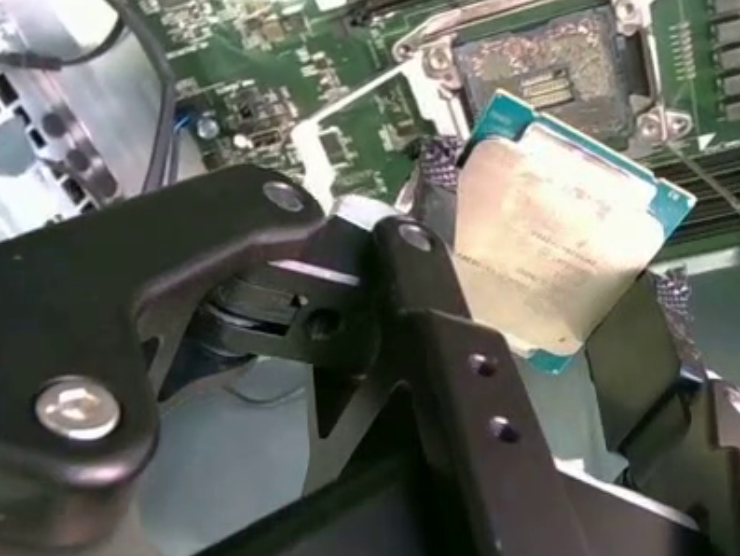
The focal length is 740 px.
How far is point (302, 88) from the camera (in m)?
0.29
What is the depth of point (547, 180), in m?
0.14
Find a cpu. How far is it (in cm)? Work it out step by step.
Location: (561, 237)
Opposite edges: (458, 189), (628, 285)
Apparent span = sqrt((628 - 458)**2 + (285 - 189)**2) = 195 px
Physical span ~ 4.0 cm
Distance = focal length * physical span / apparent span = 740 * 4.0 / 195 = 15.2 cm
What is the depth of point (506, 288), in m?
0.15
